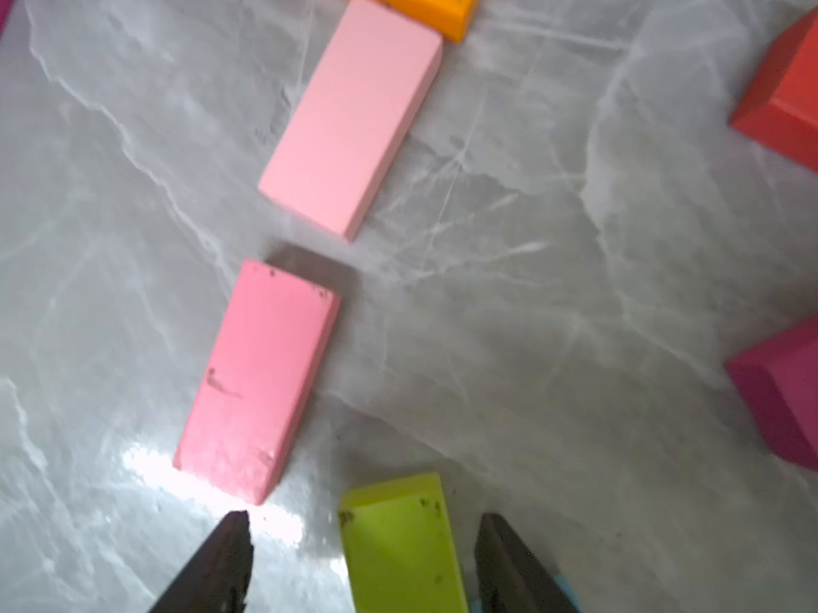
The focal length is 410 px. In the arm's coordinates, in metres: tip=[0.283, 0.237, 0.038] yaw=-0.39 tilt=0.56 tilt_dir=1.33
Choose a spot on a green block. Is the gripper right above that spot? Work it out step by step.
Green block: at (406, 570)
Where the gripper would land: (372, 509)
Offset right in the picture ≈ 0.009 m
Offset up in the picture ≈ -0.015 m
Picture right, in the arm's axes = (cos(yaw), sin(yaw)) = (cos(-0.39), sin(-0.39)) = (0.925, -0.380)
Picture up, in the arm's axes = (-sin(yaw), cos(yaw)) = (0.380, 0.925)
Move = offset right × picture right + offset up × picture up = 0.009 × (0.925, -0.380) + (-0.015) × (0.380, 0.925) = (0.003, -0.017) m
Target = tip + move = (0.283, 0.237) + (0.003, -0.017) = (0.286, 0.220) m
Distance to move = √(0.003² + (-0.017)²) = 0.017 m
Lined up (within 0.02 m)? 0.017 < 0.02, so yes
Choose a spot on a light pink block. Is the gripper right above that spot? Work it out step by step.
Light pink block: at (350, 113)
Where the gripper would land: (372, 509)
Offset right in the picture ≈ -0.005 m
Offset up in the picture ≈ 0.103 m
Picture right, in the arm's axes = (cos(yaw), sin(yaw)) = (cos(-0.39), sin(-0.39)) = (0.925, -0.380)
Picture up, in the arm's axes = (-sin(yaw), cos(yaw)) = (0.380, 0.925)
Move = offset right × picture right + offset up × picture up = -0.005 × (0.925, -0.380) + 0.103 × (0.380, 0.925) = (0.035, 0.097) m
Target = tip + move = (0.283, 0.237) + (0.035, 0.097) = (0.318, 0.334) m
Distance to move = √(0.035² + 0.097²) = 0.103 m
Lined up (within 0.02 m)? 0.103 ≥ 0.02, so no
